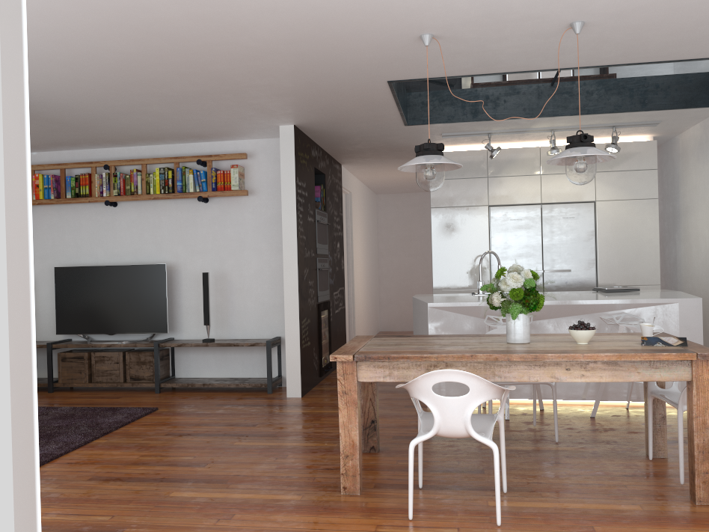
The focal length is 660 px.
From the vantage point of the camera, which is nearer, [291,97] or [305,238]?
[291,97]

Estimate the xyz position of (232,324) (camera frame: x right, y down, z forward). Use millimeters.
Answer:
(-1240, 595, 6759)

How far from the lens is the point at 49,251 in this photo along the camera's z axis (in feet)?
23.2

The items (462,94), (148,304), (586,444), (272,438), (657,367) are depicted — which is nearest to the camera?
(657,367)

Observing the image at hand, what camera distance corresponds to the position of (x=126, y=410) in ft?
18.4

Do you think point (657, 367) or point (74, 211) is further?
point (74, 211)

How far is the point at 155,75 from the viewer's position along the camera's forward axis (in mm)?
4463

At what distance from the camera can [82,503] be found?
342 centimetres

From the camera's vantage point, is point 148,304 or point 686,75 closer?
point 686,75

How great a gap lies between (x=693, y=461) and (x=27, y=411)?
9.66ft

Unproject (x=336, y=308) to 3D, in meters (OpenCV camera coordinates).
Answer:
(-0.22, 0.51, 7.88)

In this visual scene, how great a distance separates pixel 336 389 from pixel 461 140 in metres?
2.93

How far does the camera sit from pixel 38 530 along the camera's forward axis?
1747 mm

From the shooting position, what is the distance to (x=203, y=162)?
22.0 feet

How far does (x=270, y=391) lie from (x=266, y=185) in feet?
6.71

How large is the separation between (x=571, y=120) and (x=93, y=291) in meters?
5.00

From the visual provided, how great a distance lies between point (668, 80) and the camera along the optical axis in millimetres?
5864

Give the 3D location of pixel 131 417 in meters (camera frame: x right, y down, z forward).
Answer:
(-1.81, 1.22, 5.36)

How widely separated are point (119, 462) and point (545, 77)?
181 inches

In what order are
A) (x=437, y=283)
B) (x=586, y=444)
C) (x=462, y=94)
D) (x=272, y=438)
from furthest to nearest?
(x=437, y=283) → (x=462, y=94) → (x=272, y=438) → (x=586, y=444)

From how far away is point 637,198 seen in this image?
7068 millimetres

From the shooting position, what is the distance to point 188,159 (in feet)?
21.9

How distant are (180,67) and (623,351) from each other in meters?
3.16
